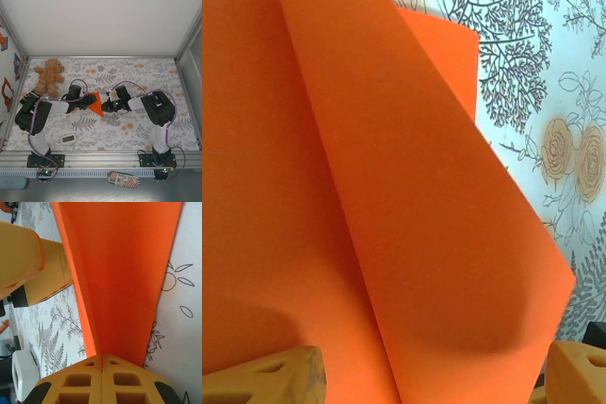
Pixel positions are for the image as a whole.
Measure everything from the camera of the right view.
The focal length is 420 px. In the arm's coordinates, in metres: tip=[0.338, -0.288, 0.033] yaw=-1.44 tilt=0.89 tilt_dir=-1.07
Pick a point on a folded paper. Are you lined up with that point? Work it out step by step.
Folded paper: at (303, 219)
Where the gripper would land if lowered straight down: (413, 355)
Error right in the image ≈ -0.016 m
Error up in the image ≈ 0.033 m
Image right, in the arm's axes = (cos(yaw), sin(yaw)) = (cos(-1.44), sin(-1.44)) = (0.130, -0.991)
Image up, in the arm's axes = (-sin(yaw), cos(yaw)) = (0.991, 0.130)
Move = error right · image right + error up · image up = -0.016 · (0.130, -0.991) + 0.033 · (0.991, 0.130) = (0.031, 0.020) m
New position = tip + move = (0.338, -0.288) + (0.031, 0.020) = (0.369, -0.268) m
Length of the move = √(0.031² + 0.020²) = 0.037 m
Lined up (within 0.02 m)? 0.037 ≥ 0.02, so no
